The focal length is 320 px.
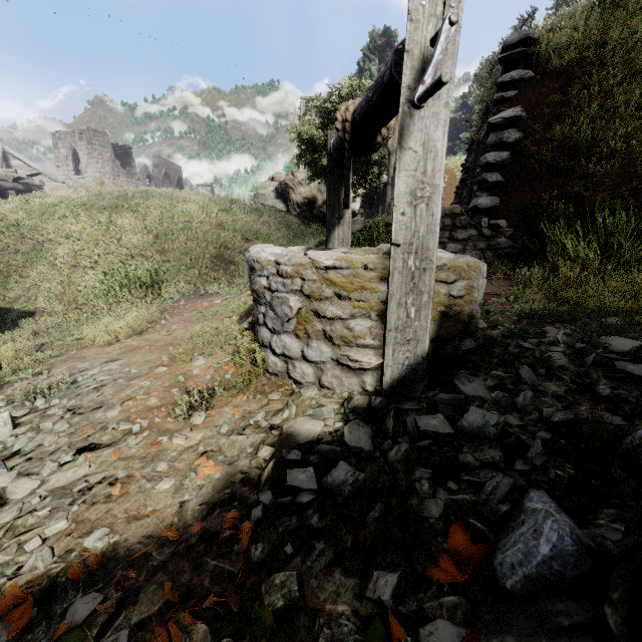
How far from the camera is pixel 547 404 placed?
1.78 meters

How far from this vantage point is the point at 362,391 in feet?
7.02

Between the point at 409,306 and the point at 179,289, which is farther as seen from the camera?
the point at 179,289

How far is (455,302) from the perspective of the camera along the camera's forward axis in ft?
6.90

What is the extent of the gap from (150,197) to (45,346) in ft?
20.9

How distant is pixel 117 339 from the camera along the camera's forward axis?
413 centimetres

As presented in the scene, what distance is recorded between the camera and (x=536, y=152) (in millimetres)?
4297

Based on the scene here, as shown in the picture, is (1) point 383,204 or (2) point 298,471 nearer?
(2) point 298,471

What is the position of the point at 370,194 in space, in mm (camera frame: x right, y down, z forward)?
(3659, -9352, 23656)

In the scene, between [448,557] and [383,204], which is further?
[383,204]

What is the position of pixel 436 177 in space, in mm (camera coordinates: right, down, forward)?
(643, -798, 1780)

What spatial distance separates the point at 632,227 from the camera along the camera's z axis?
3439 millimetres

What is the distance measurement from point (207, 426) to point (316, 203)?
25775 millimetres

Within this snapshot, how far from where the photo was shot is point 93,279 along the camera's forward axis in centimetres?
745

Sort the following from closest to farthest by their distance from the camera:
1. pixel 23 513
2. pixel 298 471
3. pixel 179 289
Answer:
pixel 298 471 < pixel 23 513 < pixel 179 289

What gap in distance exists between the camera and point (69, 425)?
7.63 ft

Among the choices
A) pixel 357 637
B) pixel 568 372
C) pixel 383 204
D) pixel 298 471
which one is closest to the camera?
pixel 357 637

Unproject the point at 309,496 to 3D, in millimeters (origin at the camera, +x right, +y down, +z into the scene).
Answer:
(-52, 783, 1436)

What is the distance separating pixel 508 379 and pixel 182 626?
6.60ft

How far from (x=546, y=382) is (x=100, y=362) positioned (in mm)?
4092

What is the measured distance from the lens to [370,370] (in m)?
2.09

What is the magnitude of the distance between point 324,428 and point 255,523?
0.62m

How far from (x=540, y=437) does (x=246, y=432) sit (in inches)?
61.5
